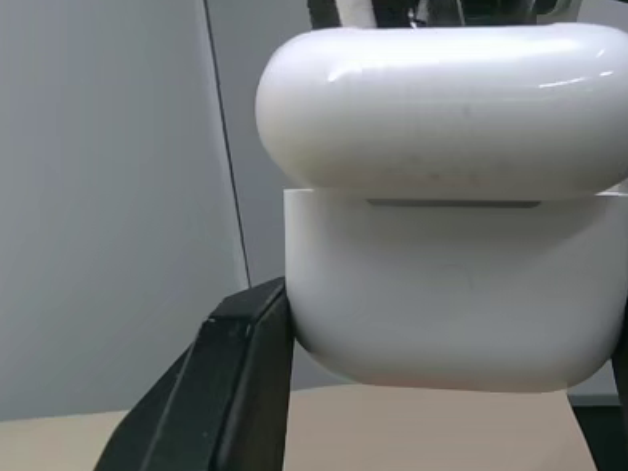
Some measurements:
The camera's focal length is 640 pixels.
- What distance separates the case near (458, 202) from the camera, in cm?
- 8.1 cm.
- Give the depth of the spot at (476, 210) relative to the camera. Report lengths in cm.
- 8.3 cm.
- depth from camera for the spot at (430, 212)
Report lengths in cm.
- 8.4 cm.
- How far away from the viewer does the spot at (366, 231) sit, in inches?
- 3.4 in.
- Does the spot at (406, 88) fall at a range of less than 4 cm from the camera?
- No.
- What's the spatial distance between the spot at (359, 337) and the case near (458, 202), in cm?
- 2.3 cm.
